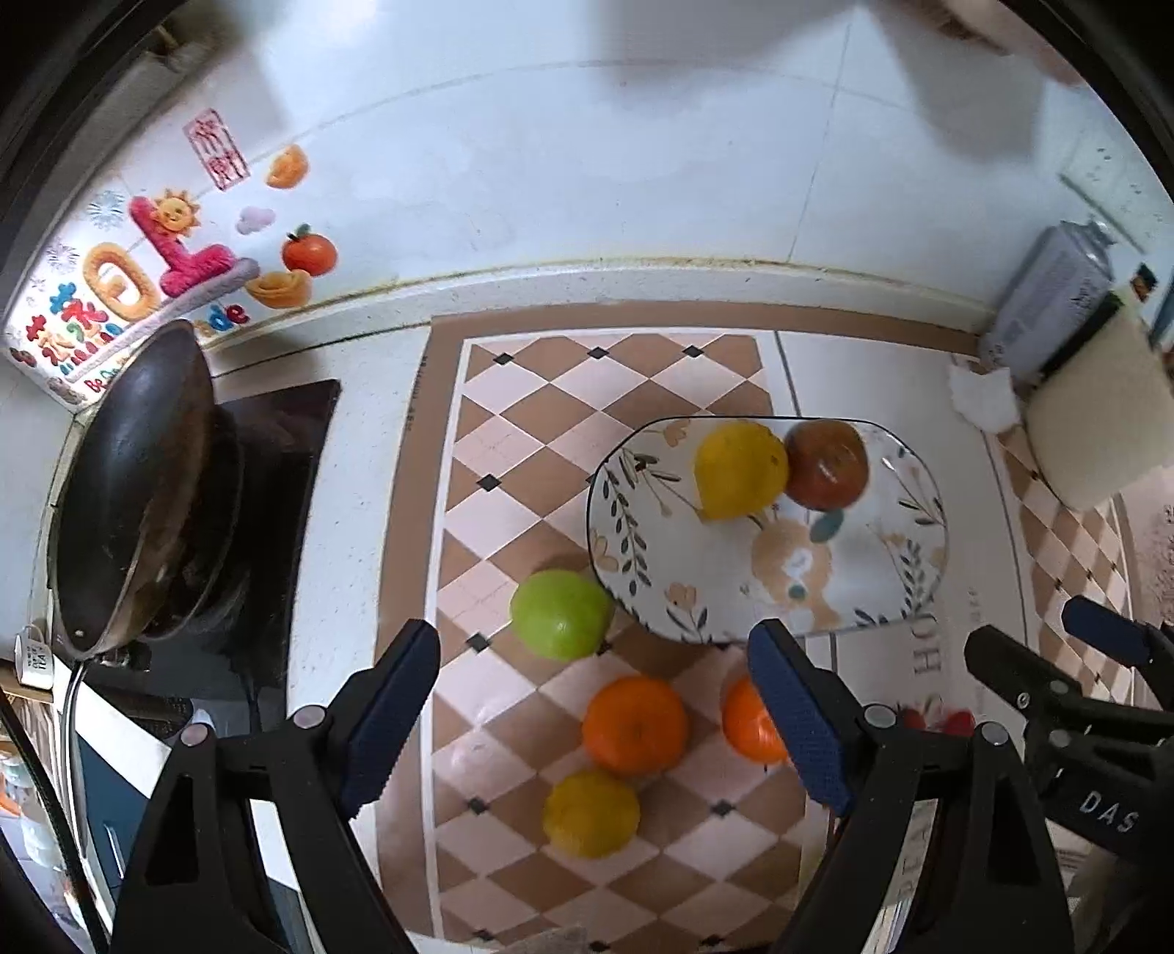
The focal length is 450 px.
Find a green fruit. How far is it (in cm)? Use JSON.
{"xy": [560, 614], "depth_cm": 25.1}
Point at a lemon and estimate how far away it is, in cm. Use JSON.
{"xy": [739, 465], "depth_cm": 26.0}
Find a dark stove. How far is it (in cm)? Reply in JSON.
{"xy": [226, 664], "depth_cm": 28.8}
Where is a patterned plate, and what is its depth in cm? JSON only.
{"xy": [866, 564], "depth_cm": 28.5}
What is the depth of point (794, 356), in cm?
36.5
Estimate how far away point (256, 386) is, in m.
0.405
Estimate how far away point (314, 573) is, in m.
0.320
